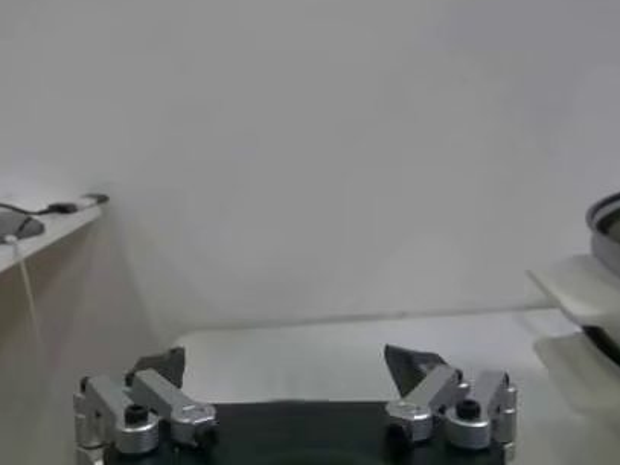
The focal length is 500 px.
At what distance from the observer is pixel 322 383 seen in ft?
1.941

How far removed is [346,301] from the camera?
0.745 meters

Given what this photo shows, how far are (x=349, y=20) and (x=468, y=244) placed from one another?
1.108 feet

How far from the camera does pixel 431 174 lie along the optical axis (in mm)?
690

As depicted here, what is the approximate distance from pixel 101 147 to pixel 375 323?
0.469 metres

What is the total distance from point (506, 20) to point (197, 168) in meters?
0.437

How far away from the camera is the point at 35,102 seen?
687mm

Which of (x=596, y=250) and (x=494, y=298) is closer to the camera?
(x=596, y=250)

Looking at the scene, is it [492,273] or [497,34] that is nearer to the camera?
[497,34]

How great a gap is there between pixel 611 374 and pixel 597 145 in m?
0.435

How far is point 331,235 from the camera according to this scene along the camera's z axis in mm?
719

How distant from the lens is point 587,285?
12.75 inches

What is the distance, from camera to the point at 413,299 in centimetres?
74.0

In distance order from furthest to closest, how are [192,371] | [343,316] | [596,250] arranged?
[343,316] → [192,371] → [596,250]

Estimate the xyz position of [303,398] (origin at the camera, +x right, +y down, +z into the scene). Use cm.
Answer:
(-0.8, 18.8, 56.6)

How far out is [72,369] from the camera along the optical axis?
79.9 centimetres

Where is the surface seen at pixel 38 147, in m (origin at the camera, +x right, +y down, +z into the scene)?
(-0.402, -0.126, 0.704)

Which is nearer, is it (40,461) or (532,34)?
(532,34)

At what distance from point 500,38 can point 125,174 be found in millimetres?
529

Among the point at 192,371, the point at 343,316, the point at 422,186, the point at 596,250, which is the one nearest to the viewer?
the point at 596,250

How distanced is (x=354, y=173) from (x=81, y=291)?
46.2cm

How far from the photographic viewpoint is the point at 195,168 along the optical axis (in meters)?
0.701

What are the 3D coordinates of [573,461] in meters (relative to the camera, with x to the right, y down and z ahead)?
(0.225, 0.196, 0.448)
